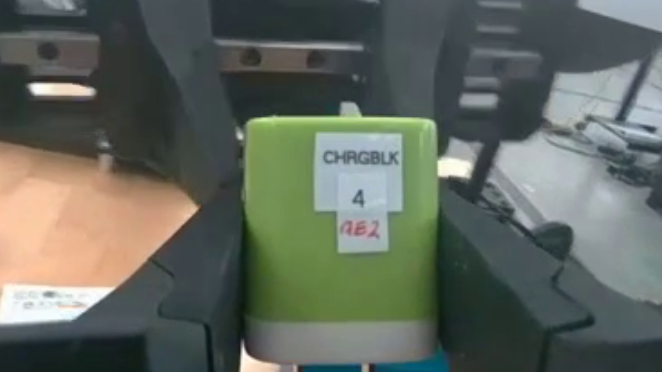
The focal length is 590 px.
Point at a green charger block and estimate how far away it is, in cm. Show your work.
Location: (339, 168)
Edge pixels: (341, 118), (341, 362)
Apparent span = 362 - 118 = 244 px
Real span: about 3.7 cm
Distance = focal length * real span / apparent span = 590 * 3.7 / 244 = 8.9 cm
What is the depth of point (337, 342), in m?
0.089
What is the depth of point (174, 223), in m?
0.513
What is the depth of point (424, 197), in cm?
9.3
